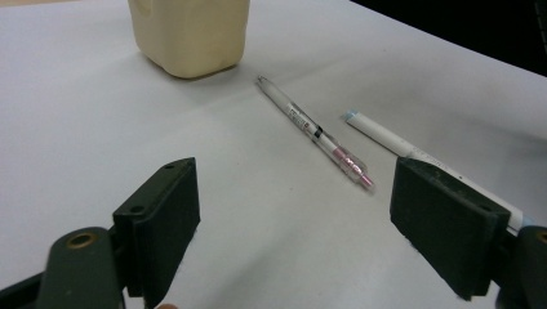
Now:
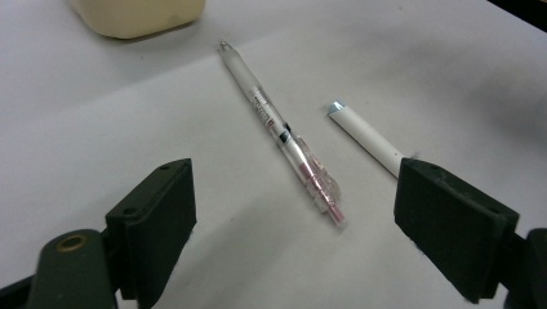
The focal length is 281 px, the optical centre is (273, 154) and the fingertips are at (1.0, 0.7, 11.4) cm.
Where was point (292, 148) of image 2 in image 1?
[325, 141]
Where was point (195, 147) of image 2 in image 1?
[254, 144]
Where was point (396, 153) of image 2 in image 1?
[403, 141]
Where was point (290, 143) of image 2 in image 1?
[323, 138]
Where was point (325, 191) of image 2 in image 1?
[356, 165]
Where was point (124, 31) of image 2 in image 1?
[191, 70]
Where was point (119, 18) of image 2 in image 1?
[190, 62]
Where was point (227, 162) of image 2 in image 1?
[279, 153]
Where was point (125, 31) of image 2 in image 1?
[192, 70]
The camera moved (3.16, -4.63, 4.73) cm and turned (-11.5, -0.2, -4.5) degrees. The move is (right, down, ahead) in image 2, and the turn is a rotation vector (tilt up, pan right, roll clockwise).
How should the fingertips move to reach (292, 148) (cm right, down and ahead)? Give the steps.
Same point in image 1: (325, 141)
Lens distortion: small
With the camera's turn undone = (325, 141) rotated by (11.5, 0.2, 4.5) degrees = (331, 88)
Parallax in y = 88 − 148 = -60 px
Pixels from centre = 88 − 154 = -66 px
Depth = (focal length × move down − pixels from centre × move ahead) / parallax = (281 × (-4.63) − (-66) × 4.73) / (-60) = (-1301.03 − (-312.18)) / (-60) = -988.85 / (-60) = 16.5 cm
Right of the camera = (x − centre x) × depth / focal length = (292 − 273) × 16.5 / 281 = 1.1 cm
Down from the camera = (y − centre y) × depth / focal length = (148 − 154) × 16.5 / 281 = -0.4 cm
Offset = (right, down, depth) − fingertips = (1.1, -0.4, 16.5) − (1.0, 0.7, 11.4) = (0.1, -1.1, 5.1) cm
Between the fingers? no
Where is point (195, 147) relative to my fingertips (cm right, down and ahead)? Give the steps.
Same point in image 1: (254, 144)
Lens distortion: small
With the camera's turn undone = (254, 144) rotated by (11.5, 0.2, 4.5) degrees = (258, 85)
Parallax in x = 258 − 195 = 63 px
Pixels from centre = 258 − 273 = -15 px
Depth = (focal length × move right − pixels from centre × move ahead) / parallax = (281 × 3.16 − (-15) × 4.73) / 63 = (887.96 − (-70.95)) / 63 = 958.91 / 63 = 15.2 cm
Right of the camera = (x − centre x) × depth / focal length = (195 − 273) × 15.2 / 281 = -4.2 cm
Down from the camera = (y − centre y) × depth / focal length = (147 − 154) × 15.2 / 281 = -0.4 cm
Offset = (right, down, depth) − fingertips = (-4.2, -0.4, 15.2) − (1.0, 0.7, 11.4) = (-5.2, -1.1, 3.8) cm
Between the fingers? no
